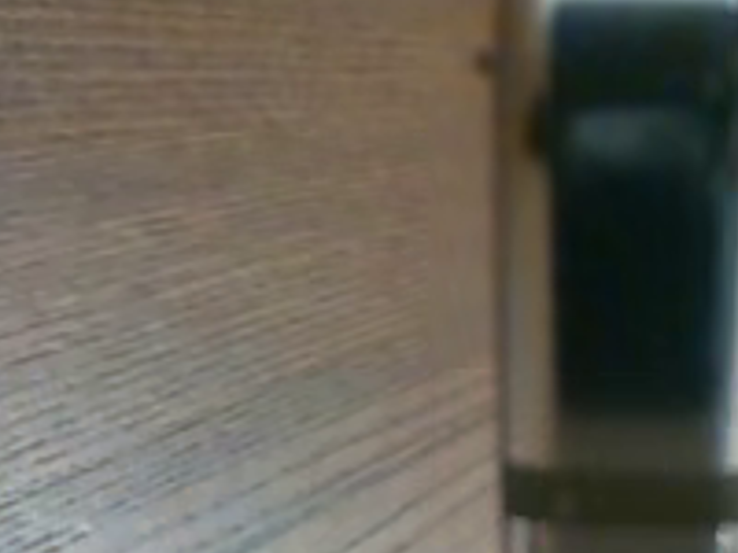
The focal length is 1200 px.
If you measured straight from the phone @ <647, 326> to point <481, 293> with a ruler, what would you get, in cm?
approx. 23.3 cm
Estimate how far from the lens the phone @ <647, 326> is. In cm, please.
approx. 5.5 cm
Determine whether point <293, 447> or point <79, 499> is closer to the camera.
point <79, 499>
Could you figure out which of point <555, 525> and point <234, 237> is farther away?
point <234, 237>
